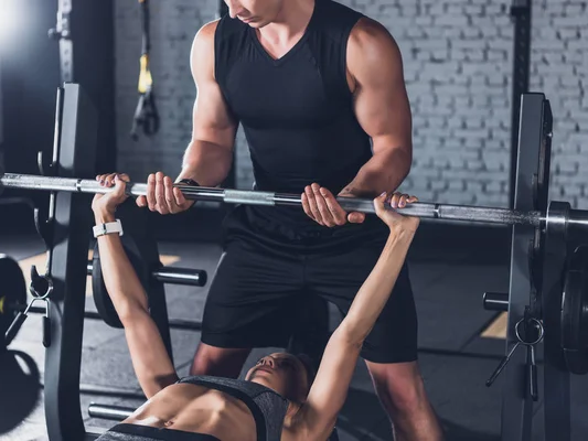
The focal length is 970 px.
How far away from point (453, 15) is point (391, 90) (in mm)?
3859

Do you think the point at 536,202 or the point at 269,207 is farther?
the point at 269,207

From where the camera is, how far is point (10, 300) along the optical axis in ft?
11.5

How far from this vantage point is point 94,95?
621 cm

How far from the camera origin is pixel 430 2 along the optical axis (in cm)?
580

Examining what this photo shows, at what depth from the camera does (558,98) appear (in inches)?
222

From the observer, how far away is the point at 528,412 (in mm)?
1865

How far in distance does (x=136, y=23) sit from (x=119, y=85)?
436 millimetres

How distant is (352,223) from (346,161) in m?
0.14

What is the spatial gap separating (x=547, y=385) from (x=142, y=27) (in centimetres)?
478

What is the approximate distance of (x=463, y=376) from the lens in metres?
3.25

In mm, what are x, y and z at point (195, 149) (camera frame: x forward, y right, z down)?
(2295, -233, -169)

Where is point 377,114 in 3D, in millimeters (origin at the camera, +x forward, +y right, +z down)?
(2097, 182, -231)

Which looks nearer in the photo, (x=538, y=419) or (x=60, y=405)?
(x=60, y=405)

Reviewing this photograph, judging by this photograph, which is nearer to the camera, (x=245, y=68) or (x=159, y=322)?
(x=245, y=68)

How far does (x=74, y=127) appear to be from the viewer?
227cm

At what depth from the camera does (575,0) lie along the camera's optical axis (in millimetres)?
5525

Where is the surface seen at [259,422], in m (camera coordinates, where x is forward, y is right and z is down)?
(1.77, -0.06, 0.37)

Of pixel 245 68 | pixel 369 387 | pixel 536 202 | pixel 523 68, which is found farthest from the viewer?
pixel 523 68

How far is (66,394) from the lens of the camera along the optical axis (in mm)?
2310

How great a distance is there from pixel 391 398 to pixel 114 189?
2.45 feet

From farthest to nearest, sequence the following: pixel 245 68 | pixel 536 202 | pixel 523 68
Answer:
pixel 523 68 > pixel 245 68 > pixel 536 202

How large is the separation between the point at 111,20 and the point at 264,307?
15.5 feet
